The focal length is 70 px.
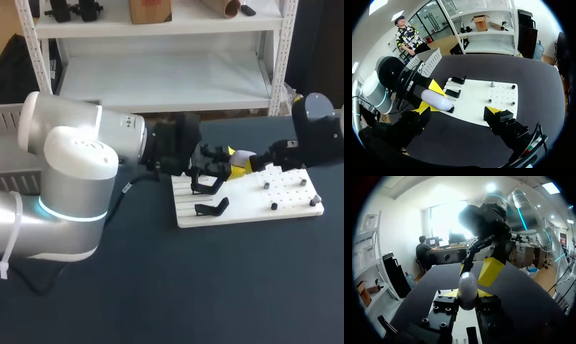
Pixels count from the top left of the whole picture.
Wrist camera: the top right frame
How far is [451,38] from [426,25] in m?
1.65

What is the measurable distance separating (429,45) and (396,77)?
4038mm

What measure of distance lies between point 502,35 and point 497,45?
1.152 ft

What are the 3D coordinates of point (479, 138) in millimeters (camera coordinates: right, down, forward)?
(61, 172, 169)

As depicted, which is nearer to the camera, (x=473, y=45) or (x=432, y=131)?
(x=432, y=131)

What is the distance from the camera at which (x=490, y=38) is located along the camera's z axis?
1.47m

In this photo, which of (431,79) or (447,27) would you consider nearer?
(431,79)

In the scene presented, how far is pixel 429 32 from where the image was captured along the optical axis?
3036 millimetres

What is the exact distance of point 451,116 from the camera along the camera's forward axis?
244 millimetres

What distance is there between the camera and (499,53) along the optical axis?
1201 mm

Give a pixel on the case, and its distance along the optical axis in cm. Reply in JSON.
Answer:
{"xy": [436, 99], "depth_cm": 11.2}

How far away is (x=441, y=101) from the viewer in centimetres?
11.3

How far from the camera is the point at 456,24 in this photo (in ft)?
8.40

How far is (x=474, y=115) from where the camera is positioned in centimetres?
21.5

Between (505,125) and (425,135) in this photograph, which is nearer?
(505,125)

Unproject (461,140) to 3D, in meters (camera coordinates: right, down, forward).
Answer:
(0.007, 0.187, 0.182)

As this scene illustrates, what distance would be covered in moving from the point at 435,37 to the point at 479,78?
410.0 centimetres

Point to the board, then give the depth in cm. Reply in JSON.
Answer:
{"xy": [471, 105], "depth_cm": 23.9}

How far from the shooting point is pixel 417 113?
72 millimetres
